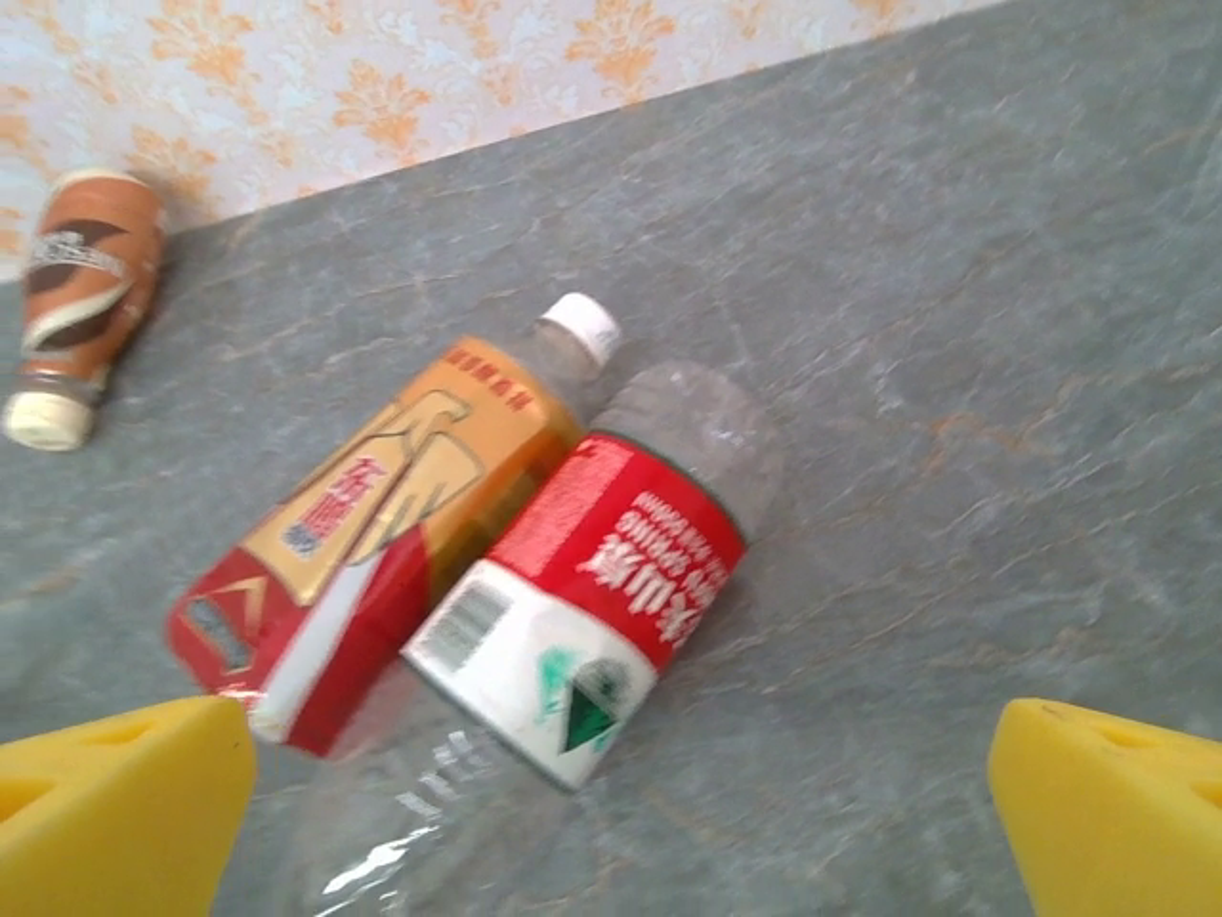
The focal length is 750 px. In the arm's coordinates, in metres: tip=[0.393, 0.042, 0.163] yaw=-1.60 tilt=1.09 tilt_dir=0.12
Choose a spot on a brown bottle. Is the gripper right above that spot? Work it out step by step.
Brown bottle: at (77, 287)
Spot straight below the gripper: (762, 865)
Gap right in the image ≈ -0.320 m
Gap up in the image ≈ 0.271 m
Image right, in the arm's axes = (cos(yaw), sin(yaw)) = (cos(-1.60), sin(-1.60)) = (-0.029, -1.000)
Image up, in the arm's axes = (-sin(yaw), cos(yaw)) = (1.000, -0.029)
Move = gap right × image right + gap up × image up = -0.320 × (-0.029, -1.000) + 0.271 × (1.000, -0.029) = (0.280, 0.312) m
Target = tip + move = (0.393, 0.042) + (0.280, 0.312) = (0.673, 0.354) m
Distance to move = √(0.280² + 0.312²) = 0.419 m
Lined up (within 0.02 m)? 0.419 ≥ 0.02, so no
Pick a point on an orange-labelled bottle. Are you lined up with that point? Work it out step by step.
Orange-labelled bottle: at (384, 518)
Spot straight below the gripper: (762, 865)
Gap right in the image ≈ -0.098 m
Gap up in the image ≈ 0.092 m
Image right, in the arm's axes = (cos(yaw), sin(yaw)) = (cos(-1.60), sin(-1.60)) = (-0.029, -1.000)
Image up, in the arm's axes = (-sin(yaw), cos(yaw)) = (1.000, -0.029)
Move = gap right × image right + gap up × image up = -0.098 × (-0.029, -1.000) + 0.092 × (1.000, -0.029) = (0.095, 0.095) m
Target = tip + move = (0.393, 0.042) + (0.095, 0.095) = (0.488, 0.137) m
Distance to move = √(0.095² + 0.095²) = 0.134 m
Lined up (within 0.02 m)? 0.134 ≥ 0.02, so no
